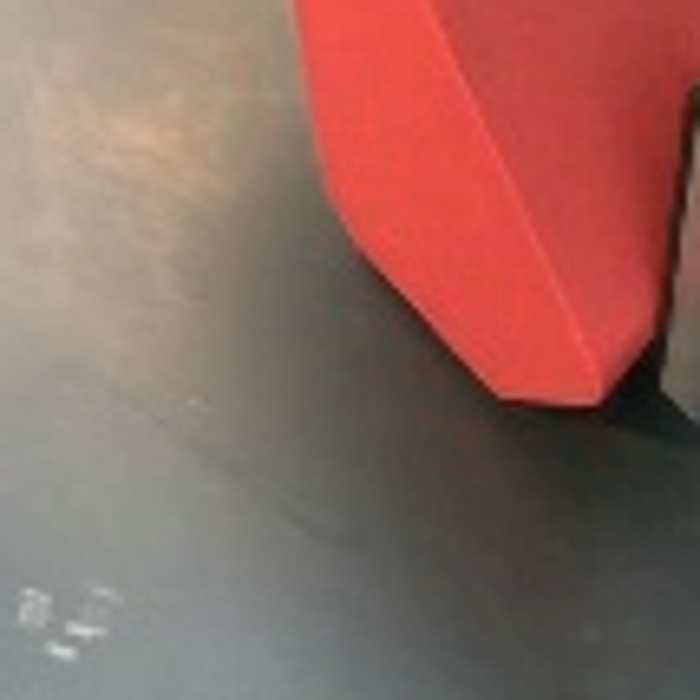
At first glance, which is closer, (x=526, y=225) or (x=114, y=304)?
(x=526, y=225)

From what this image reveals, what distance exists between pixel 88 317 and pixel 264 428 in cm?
3.2

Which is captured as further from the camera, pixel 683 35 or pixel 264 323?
pixel 264 323

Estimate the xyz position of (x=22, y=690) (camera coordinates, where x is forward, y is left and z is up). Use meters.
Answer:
(0.138, 0.041, -0.033)

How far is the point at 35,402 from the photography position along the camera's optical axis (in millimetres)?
156

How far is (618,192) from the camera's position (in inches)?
4.97

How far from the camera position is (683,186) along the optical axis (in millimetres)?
120

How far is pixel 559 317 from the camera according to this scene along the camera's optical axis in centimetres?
12.7

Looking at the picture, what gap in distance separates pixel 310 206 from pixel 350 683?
60 millimetres

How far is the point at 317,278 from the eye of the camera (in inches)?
6.30

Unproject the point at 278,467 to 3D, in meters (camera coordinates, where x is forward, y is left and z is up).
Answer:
(0.147, 0.010, -0.013)

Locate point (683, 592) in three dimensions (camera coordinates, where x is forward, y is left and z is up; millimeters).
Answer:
(133, -45, -25)

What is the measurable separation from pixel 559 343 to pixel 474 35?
0.103 feet

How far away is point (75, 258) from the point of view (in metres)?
0.166

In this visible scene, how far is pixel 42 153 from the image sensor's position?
176mm

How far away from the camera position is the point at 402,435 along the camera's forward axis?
0.147m

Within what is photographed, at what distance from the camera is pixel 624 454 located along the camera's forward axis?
0.142 m

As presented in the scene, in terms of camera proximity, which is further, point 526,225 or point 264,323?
point 264,323

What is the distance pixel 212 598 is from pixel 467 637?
1.35 inches

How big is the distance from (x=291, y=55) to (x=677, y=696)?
0.103 metres
